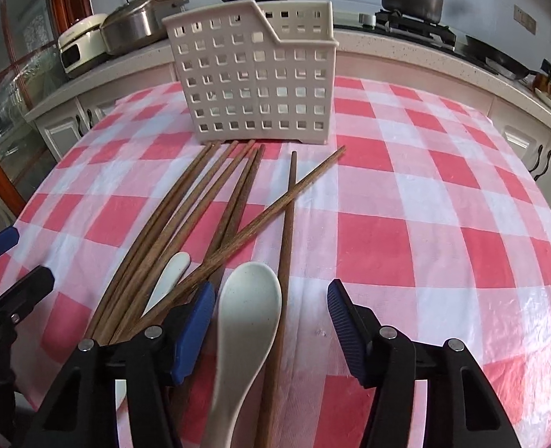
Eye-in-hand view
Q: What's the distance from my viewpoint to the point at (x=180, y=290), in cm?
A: 13.7
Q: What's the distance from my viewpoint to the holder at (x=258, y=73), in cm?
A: 18.3
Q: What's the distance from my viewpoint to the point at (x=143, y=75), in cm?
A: 43.3
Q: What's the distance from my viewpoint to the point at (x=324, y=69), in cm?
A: 17.2
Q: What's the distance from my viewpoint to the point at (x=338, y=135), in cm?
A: 25.0
